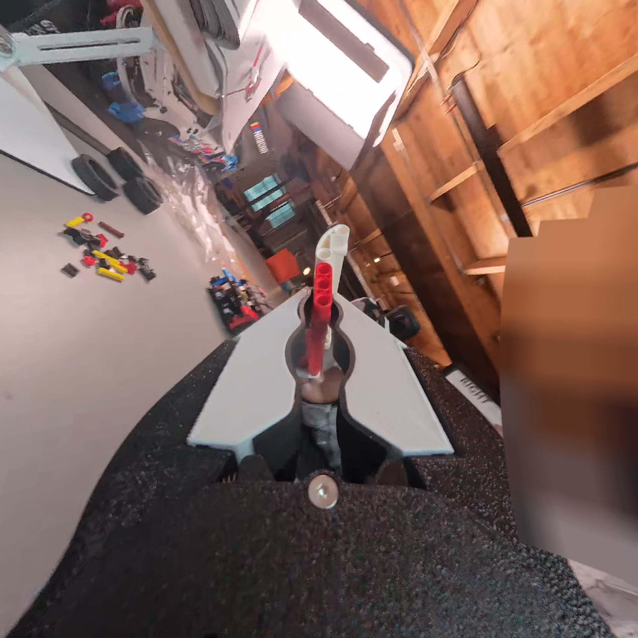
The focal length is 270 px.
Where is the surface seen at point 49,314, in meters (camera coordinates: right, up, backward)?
(-0.153, 0.003, -0.152)

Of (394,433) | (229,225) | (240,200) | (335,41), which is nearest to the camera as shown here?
(394,433)

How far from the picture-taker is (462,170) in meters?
3.43

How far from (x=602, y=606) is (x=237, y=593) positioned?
0.33 m

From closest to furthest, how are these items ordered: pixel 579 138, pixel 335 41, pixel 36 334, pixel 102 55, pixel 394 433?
pixel 394 433, pixel 36 334, pixel 102 55, pixel 335 41, pixel 579 138

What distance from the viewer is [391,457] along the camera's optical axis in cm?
6.2

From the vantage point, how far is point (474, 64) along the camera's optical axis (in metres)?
2.59

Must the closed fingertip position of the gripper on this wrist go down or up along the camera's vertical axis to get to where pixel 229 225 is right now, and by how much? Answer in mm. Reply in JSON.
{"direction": "up", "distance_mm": 351}

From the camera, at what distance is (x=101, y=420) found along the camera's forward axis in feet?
0.48

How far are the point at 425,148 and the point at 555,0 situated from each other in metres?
1.90

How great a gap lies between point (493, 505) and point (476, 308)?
192.76 inches

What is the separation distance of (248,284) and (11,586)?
41.0 centimetres

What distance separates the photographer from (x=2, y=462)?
0.326 ft

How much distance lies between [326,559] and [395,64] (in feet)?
2.01

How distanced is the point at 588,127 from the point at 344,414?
3315 millimetres

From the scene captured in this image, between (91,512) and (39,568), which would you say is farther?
(39,568)

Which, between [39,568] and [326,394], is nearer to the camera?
[39,568]

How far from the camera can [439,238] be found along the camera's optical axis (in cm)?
405.3

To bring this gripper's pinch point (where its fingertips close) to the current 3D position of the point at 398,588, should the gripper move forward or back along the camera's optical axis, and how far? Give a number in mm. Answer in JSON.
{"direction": "back", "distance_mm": 112}

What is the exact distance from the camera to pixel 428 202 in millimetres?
3918

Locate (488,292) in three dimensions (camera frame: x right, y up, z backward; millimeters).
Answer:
(2699, 416, -4267)

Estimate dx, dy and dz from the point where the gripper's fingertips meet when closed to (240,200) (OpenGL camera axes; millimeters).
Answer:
(-1263, 1889, -4148)

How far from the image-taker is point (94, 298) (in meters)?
0.19

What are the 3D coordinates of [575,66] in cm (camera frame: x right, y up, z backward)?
(189.3, 186.3, -197.4)

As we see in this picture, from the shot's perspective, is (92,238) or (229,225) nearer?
(92,238)

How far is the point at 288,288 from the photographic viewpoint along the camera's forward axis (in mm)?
3466

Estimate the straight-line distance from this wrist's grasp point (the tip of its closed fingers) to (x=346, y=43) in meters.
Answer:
0.51
